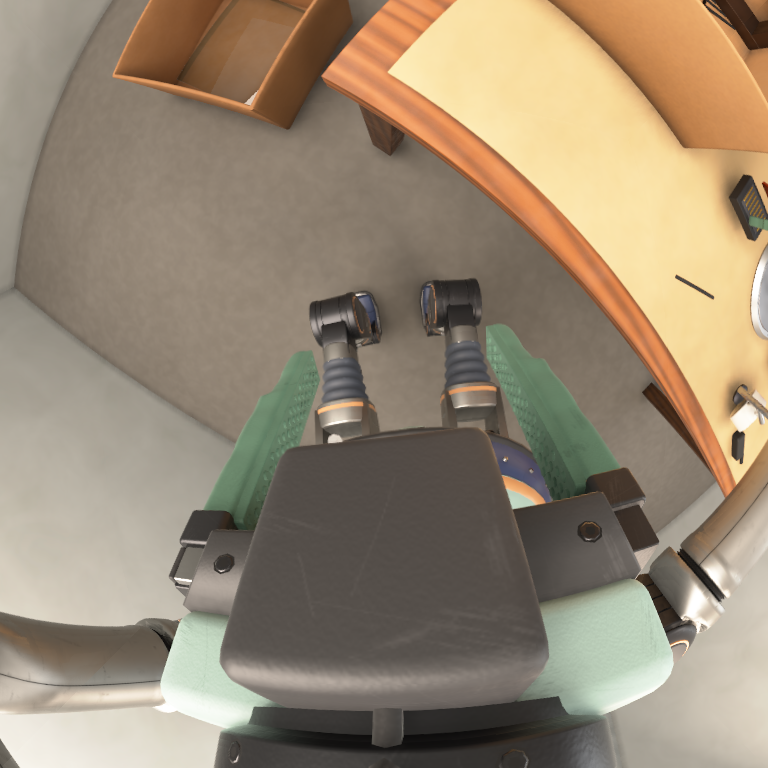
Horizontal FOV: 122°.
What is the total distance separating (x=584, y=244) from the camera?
1.484 ft

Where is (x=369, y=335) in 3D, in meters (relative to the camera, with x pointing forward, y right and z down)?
(0.939, -0.038, -0.127)

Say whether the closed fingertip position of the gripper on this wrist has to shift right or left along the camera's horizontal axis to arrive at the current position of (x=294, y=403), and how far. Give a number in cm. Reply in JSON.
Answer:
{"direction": "left", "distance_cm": 4.2}

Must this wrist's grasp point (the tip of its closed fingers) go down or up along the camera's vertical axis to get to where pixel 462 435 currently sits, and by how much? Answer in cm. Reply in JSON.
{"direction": "down", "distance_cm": 2.1}

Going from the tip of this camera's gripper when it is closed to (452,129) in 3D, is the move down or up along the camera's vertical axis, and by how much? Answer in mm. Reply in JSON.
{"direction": "up", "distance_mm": 316}

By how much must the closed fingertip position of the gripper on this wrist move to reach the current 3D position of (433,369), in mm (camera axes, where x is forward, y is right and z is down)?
(1210, 182, -41)

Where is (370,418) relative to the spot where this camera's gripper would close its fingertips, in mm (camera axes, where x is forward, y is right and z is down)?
(538, -34, 82)

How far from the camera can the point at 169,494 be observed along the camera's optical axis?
1172 mm

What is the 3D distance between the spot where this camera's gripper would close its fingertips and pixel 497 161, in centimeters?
39.4

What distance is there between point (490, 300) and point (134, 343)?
1.488 meters

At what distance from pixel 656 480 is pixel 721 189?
6.549ft

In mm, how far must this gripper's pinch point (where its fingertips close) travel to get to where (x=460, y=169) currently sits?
385

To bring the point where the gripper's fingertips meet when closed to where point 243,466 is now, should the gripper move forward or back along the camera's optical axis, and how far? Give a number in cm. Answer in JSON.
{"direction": "back", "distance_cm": 6.9}

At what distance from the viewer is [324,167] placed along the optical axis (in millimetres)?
1007

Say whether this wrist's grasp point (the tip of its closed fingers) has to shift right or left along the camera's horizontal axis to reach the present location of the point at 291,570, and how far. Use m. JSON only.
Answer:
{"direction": "left", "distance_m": 0.017}

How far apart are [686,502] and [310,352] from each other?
9.740ft

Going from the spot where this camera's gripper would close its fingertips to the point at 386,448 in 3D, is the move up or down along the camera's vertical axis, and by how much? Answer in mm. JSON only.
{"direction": "down", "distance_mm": 23}

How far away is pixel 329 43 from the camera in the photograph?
722 mm

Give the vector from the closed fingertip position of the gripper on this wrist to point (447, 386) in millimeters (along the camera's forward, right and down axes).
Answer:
(563, 122, 20)

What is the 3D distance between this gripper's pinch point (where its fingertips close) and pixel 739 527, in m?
0.344
